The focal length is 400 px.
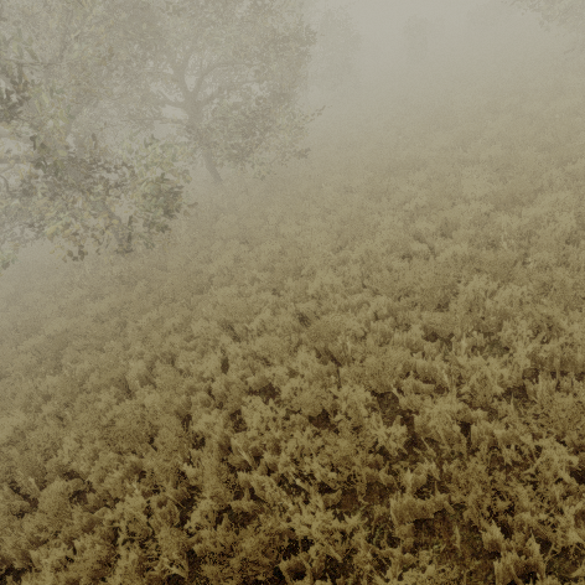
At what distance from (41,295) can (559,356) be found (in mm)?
14851

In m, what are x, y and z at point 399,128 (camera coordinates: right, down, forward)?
(4.22, -6.47, 15.93)

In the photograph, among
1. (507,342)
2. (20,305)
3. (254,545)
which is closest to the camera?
(254,545)

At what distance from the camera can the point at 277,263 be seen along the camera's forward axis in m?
9.34

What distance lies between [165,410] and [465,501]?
165 inches

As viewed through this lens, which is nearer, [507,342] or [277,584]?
[277,584]

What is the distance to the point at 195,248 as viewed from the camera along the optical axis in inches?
472

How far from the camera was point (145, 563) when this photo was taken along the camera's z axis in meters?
4.25

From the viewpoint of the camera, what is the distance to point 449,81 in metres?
20.2

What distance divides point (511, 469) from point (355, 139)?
15377 mm

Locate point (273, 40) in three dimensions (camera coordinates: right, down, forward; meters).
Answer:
(-0.63, -8.07, 12.90)

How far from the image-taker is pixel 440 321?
5.81 meters

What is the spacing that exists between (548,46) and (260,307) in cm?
1999

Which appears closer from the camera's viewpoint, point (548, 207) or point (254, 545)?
point (254, 545)

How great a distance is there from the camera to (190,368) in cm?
706

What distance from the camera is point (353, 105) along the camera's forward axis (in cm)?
2413

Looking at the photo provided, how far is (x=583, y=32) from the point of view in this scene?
15.3 meters

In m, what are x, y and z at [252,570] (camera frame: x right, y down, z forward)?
(-0.40, 2.77, 3.87)

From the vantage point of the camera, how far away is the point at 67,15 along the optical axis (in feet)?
33.5

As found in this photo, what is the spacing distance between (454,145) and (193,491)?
1157 centimetres

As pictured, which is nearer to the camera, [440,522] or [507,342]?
[440,522]

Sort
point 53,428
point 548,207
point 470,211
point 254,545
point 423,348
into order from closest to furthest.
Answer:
point 254,545
point 423,348
point 53,428
point 548,207
point 470,211
